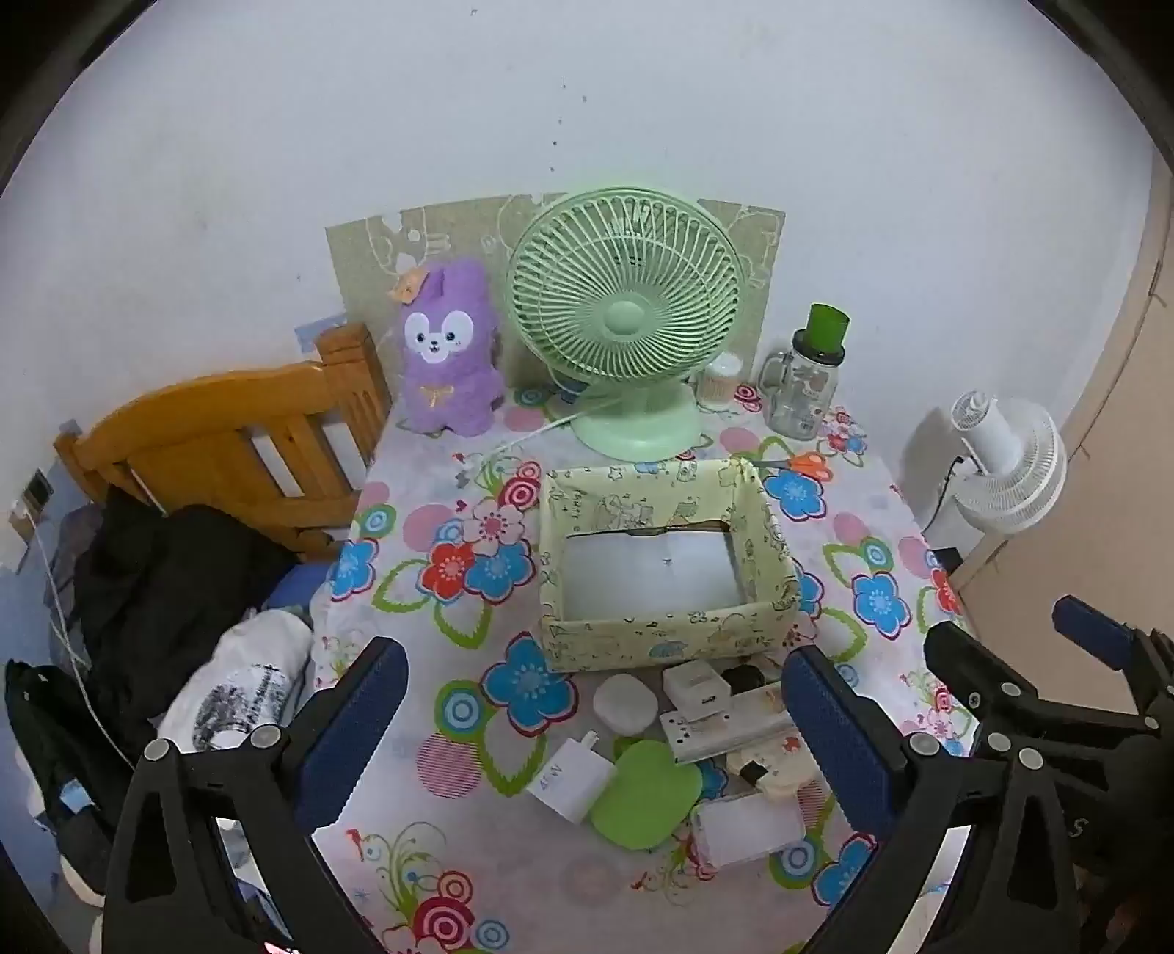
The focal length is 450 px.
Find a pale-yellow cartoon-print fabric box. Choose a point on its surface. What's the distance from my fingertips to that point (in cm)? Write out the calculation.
Where the fingertips would meet: at (590, 629), depth ≈ 13.1 cm
Pale-yellow cartoon-print fabric box: at (605, 498), depth ≈ 41.4 cm
Forward = object depth - fingertip depth = 41.4 - 13.1 = 28.3 cm
Right of the fingertips ≈ 1.4 cm
Down from the fingertips ≈ -4.7 cm
Straight-line distance = √(forward² + right² + down²) = √(28.3² + 1.4² + (-4.7)²) = 28.7 cm
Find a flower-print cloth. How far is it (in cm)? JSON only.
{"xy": [442, 849], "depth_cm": 27.0}
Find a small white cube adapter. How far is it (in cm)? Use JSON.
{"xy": [695, 687], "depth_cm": 33.1}
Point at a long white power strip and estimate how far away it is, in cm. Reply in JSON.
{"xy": [756, 713], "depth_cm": 32.3}
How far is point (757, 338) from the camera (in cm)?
61.2
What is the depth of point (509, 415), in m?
0.602
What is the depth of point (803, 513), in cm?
49.3
